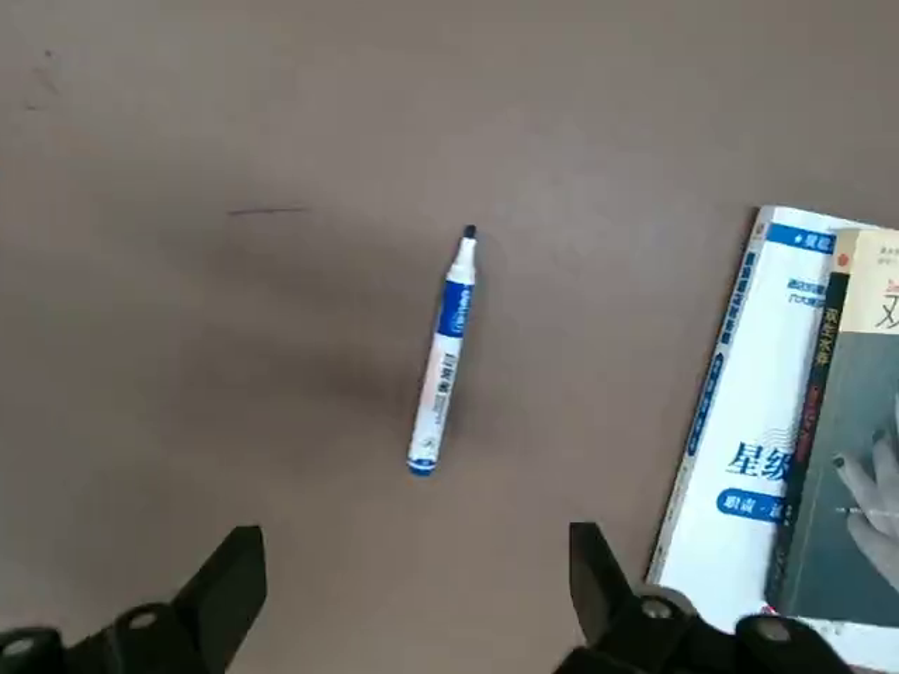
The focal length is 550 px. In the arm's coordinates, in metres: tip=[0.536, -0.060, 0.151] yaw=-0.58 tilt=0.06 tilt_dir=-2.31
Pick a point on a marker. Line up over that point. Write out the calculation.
Marker: at (444, 351)
Where the gripper would land: (438, 399)
Offset right in the picture ≈ 0.003 m
Offset up in the picture ≈ 0.026 m
Picture right, in the arm's axes = (cos(yaw), sin(yaw)) = (cos(-0.58), sin(-0.58)) = (0.836, -0.548)
Picture up, in the arm's axes = (-sin(yaw), cos(yaw)) = (0.548, 0.836)
Move = offset right × picture right + offset up × picture up = 0.003 × (0.836, -0.548) + 0.026 × (0.548, 0.836) = (0.017, 0.020) m
New position = tip + move = (0.536, -0.060) + (0.017, 0.020) = (0.553, -0.040) m
Distance to move = √(0.017² + 0.020²) = 0.026 m
Lined up already (within 0.02 m)? 0.026 ≥ 0.02, so no
